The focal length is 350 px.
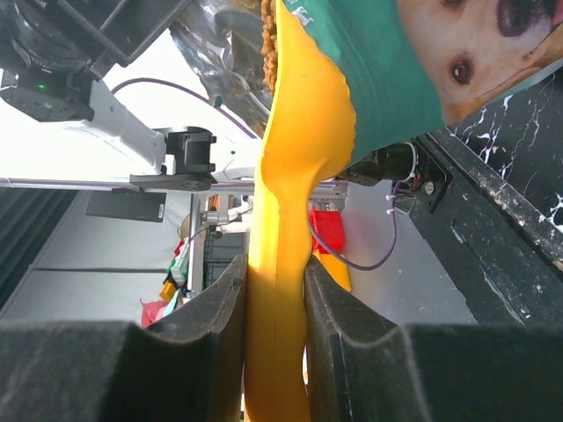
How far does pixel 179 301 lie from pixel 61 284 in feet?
4.147

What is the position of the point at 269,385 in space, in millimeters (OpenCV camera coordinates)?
(-4, 55, 109)

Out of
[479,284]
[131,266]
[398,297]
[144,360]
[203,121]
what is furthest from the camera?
[131,266]

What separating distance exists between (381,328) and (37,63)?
0.343m

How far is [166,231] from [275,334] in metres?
3.785

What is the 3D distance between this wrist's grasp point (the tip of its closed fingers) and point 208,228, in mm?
940

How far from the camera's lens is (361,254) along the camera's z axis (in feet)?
2.621

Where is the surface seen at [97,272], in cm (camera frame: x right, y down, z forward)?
(-174.9, 55.4, 324.1)

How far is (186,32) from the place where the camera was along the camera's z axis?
21.4cm

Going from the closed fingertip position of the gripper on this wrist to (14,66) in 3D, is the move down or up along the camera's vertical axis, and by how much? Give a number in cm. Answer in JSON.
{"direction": "up", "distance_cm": 14.4}

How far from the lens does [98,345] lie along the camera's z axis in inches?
1.27

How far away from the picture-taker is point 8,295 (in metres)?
2.926

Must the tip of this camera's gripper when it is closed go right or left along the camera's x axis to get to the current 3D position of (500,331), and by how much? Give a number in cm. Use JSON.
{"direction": "right", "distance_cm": 2.3}

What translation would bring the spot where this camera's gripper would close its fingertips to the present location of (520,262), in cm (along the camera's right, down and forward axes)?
(25.6, 3.2, 21.6)

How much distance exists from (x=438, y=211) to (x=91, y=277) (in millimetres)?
3412

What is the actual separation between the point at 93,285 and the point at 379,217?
3167 millimetres

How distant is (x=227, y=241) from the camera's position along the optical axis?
3191mm

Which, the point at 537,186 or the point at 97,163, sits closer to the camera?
the point at 537,186

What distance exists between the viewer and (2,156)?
796 millimetres

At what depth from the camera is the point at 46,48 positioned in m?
0.258

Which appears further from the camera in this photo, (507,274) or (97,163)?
(97,163)

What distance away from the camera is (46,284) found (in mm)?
3088

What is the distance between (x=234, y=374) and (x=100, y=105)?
1.255 ft

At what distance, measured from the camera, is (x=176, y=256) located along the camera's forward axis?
10.573ft

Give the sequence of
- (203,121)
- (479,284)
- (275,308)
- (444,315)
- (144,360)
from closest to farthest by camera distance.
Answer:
(144,360) < (275,308) < (479,284) < (444,315) < (203,121)

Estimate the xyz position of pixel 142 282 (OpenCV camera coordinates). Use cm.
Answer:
(-131.2, 64.0, 322.3)

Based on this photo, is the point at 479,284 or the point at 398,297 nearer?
the point at 479,284
